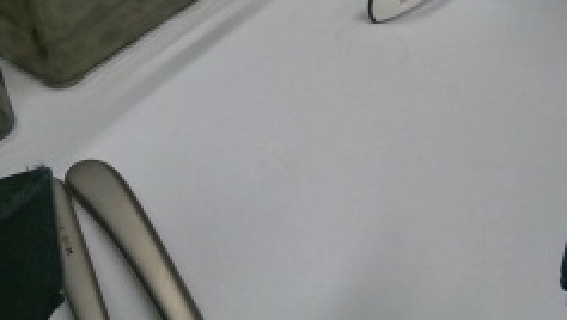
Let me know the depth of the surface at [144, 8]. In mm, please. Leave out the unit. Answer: 250
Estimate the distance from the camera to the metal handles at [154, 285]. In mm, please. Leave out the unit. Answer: 168
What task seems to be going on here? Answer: Possibly handling or sorting cutlery
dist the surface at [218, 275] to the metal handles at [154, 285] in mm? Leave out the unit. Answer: 22
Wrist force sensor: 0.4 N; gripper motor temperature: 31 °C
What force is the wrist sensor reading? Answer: The wrist force sensor reads 0.4 N.
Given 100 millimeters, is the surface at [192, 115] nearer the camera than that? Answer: No
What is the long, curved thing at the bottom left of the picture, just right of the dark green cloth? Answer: A metal handle
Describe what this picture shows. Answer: A white surface with metal handles and dark green cloth at the lower left, a greenish container at the upper left, and parts of other objects at the edges.
